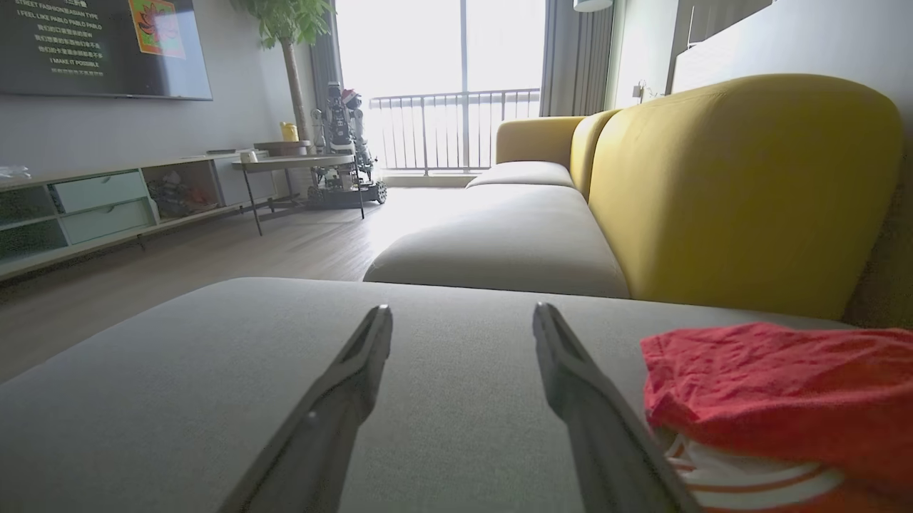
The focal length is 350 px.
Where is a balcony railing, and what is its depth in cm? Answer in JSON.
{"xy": [432, 130], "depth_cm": 370.9}
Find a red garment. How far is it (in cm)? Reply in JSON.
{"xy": [774, 392], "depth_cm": 22.6}
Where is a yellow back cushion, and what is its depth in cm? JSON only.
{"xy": [743, 184], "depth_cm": 49.5}
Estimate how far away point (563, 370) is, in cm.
8.1
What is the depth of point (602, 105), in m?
3.110
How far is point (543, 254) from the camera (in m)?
0.739
